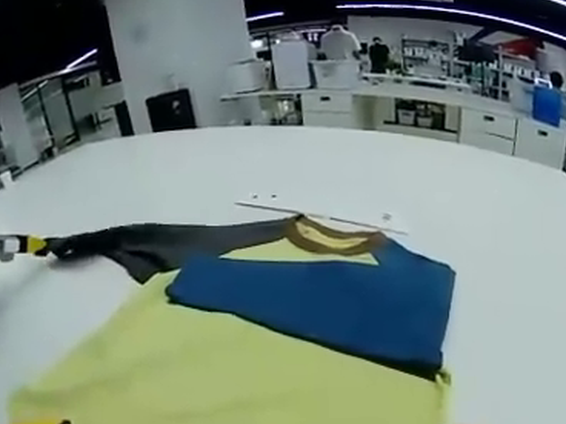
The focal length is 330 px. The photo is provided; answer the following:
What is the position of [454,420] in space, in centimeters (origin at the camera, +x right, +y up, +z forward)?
(14.1, -15.1, 18.8)

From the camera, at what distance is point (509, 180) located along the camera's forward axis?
0.63 metres

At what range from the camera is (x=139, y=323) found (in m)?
0.31

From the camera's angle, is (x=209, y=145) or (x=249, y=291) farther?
(x=209, y=145)

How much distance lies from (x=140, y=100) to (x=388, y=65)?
12.675 feet

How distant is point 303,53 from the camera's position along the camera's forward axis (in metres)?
2.17

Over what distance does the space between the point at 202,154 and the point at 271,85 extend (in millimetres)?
1791

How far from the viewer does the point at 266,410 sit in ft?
0.70

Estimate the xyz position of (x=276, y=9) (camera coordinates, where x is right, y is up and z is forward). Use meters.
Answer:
(-0.010, 3.913, 5.340)

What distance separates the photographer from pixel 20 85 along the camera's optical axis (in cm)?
389.7

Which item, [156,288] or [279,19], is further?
[279,19]

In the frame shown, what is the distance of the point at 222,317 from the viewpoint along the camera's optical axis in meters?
0.31

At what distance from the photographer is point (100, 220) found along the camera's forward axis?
0.58m

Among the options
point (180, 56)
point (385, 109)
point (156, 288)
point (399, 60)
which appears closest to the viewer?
point (156, 288)

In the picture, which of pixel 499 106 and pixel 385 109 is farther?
pixel 385 109

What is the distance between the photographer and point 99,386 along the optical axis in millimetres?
233

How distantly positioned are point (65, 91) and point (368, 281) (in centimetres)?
620.9

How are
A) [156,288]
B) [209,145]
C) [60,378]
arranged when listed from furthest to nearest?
[209,145] > [156,288] > [60,378]

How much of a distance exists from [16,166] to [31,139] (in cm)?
56.1

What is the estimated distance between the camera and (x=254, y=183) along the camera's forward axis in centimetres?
65.0

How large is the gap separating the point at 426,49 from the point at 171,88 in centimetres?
476.5

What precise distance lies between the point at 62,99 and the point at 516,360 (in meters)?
6.37

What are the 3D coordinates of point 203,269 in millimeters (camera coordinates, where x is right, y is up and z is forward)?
(-96, -69, 380)
